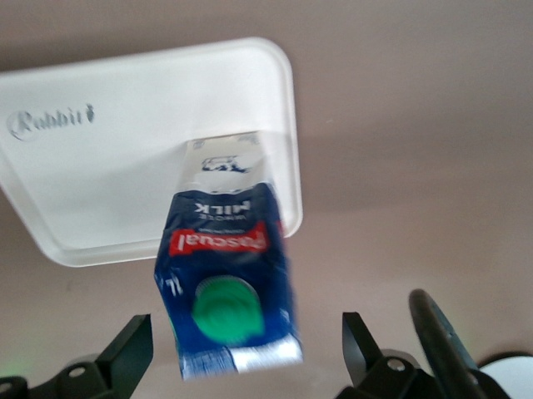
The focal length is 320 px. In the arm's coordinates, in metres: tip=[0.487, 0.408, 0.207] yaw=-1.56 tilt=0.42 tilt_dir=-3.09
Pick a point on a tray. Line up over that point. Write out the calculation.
Tray: at (109, 183)
Going straight down, the gripper lands at: (247, 317)
Error right in the picture ≈ -0.156 m
Error up in the picture ≈ -0.024 m (measured parallel to the ground, though from here the point appears above the landing spot)
Picture right, in the arm's axes = (cos(yaw), sin(yaw)) = (cos(-1.56), sin(-1.56)) = (0.011, -1.000)
Picture up, in the arm's axes = (-sin(yaw), cos(yaw)) = (1.000, 0.011)
Move = error right × picture right + error up × picture up = -0.156 × (0.011, -1.000) + (-0.024) × (1.000, 0.011) = (-0.026, 0.156) m
Goal = tip + move = (0.487, 0.408) + (-0.026, 0.156) = (0.461, 0.564) m
Distance to move = √((-0.026)² + 0.156²) = 0.158 m
Lined up before the move (within 0.02 m)? 0.158 ≥ 0.02, so no
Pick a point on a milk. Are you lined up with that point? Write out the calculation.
Milk: at (226, 278)
Going straight down, the gripper lands at: (247, 317)
Error right in the picture ≈ -0.010 m
Error up in the picture ≈ 0.019 m
Picture right, in the arm's axes = (cos(yaw), sin(yaw)) = (cos(-1.56), sin(-1.56)) = (0.011, -1.000)
Picture up, in the arm's axes = (-sin(yaw), cos(yaw)) = (1.000, 0.011)
Move = error right × picture right + error up × picture up = -0.010 × (0.011, -1.000) + 0.019 × (1.000, 0.011) = (0.019, 0.010) m
Goal = tip + move = (0.487, 0.408) + (0.019, 0.010) = (0.506, 0.418) m
Distance to move = √(0.019² + 0.010²) = 0.021 m
Lined up (within 0.02 m)? 0.021 ≥ 0.02, so no
